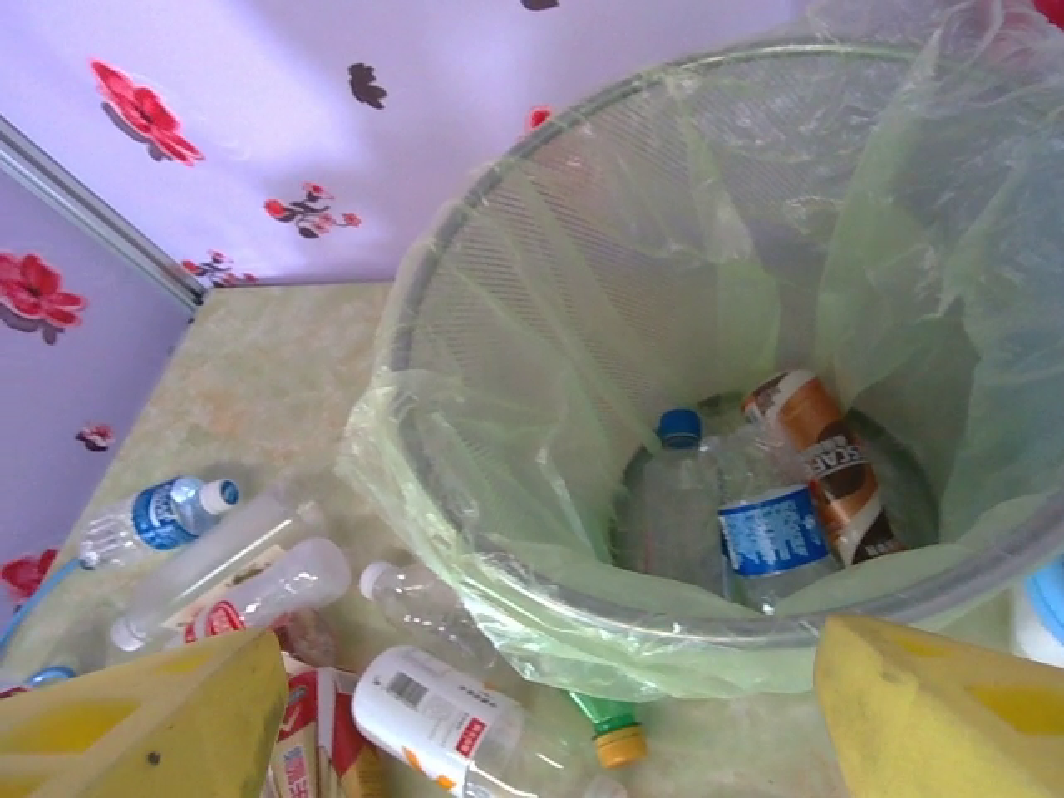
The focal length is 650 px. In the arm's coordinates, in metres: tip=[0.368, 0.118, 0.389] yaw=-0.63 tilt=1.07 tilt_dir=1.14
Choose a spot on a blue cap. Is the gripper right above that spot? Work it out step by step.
Blue cap: pixel (679, 428)
Going straight down, the gripper lands at: (758, 788)
Error right in the image ≈ -0.011 m
Error up in the image ≈ 0.231 m
Image right, in the arm's axes = (cos(yaw), sin(yaw)) = (cos(-0.63), sin(-0.63)) = (0.808, -0.589)
Image up, in the arm's axes = (-sin(yaw), cos(yaw)) = (0.589, 0.808)
Move = error right × image right + error up × image up = -0.011 × (0.808, -0.589) + 0.231 × (0.589, 0.808) = (0.127, 0.193) m
Goal = tip + move = (0.368, 0.118) + (0.127, 0.193) = (0.495, 0.311) m
Distance to move = √(0.127² + 0.193²) = 0.231 m
Lined up (within 0.02 m)? 0.231 ≥ 0.02, so no
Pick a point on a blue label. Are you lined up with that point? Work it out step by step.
Blue label: pixel (768, 536)
Going straight down, the gripper lands at: (758, 788)
Error right in the image ≈ 0.034 m
Error up in the image ≈ 0.124 m
Image right, in the arm's axes = (cos(yaw), sin(yaw)) = (cos(-0.63), sin(-0.63)) = (0.808, -0.589)
Image up, in the arm's axes = (-sin(yaw), cos(yaw)) = (0.589, 0.808)
Move = error right × image right + error up × image up = 0.034 × (0.808, -0.589) + 0.124 × (0.589, 0.808) = (0.101, 0.080) m
Goal = tip + move = (0.368, 0.118) + (0.101, 0.080) = (0.469, 0.198) m
Distance to move = √(0.101² + 0.080²) = 0.129 m
Lined up (within 0.02 m)? 0.129 ≥ 0.02, so no
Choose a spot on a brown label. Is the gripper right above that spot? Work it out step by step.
Brown label: pixel (827, 458)
Going straight down, the gripper lands at: (758, 788)
Error right in the image ≈ 0.080 m
Error up in the image ≈ 0.177 m
Image right, in the arm's axes = (cos(yaw), sin(yaw)) = (cos(-0.63), sin(-0.63)) = (0.808, -0.589)
Image up, in the arm's axes = (-sin(yaw), cos(yaw)) = (0.589, 0.808)
Move = error right × image right + error up × image up = 0.080 × (0.808, -0.589) + 0.177 × (0.589, 0.808) = (0.169, 0.096) m
Goal = tip + move = (0.368, 0.118) + (0.169, 0.096) = (0.537, 0.214) m
Distance to move = √(0.169² + 0.096²) = 0.194 m
Lined up (within 0.02 m)? 0.194 ≥ 0.02, so no
